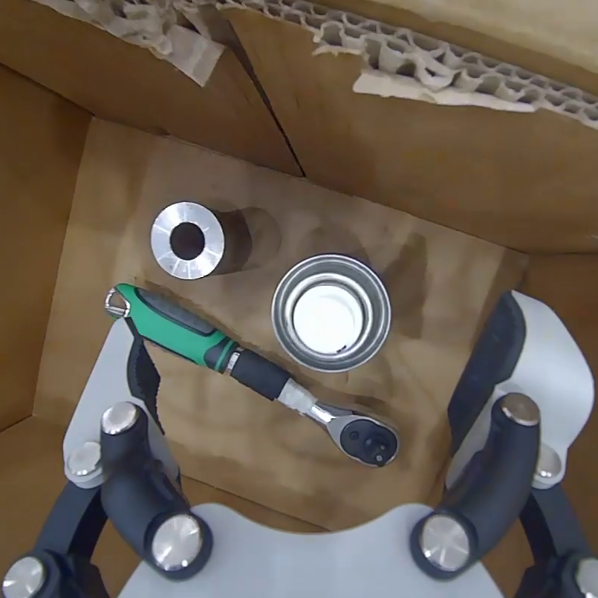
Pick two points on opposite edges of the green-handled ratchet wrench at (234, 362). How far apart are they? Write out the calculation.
True size ≈ 20.3 cm
Edge pixels: (109, 290), (395, 455)
Apparent size = √((395 − 109)² + (455 − 290)²) = 330 px
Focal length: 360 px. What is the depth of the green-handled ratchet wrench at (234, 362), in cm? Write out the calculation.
Depth = focal length × true size ÷ apparent size = 360 × 20.3 ÷ 330 = 22.1 cm
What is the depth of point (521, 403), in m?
0.074
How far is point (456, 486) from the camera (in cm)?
6.9
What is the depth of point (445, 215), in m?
0.188
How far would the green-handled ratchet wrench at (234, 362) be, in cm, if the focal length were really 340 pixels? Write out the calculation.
Depth = focal length × true size ÷ apparent size = 340 × 20.3 ÷ 330 = 20.9 cm
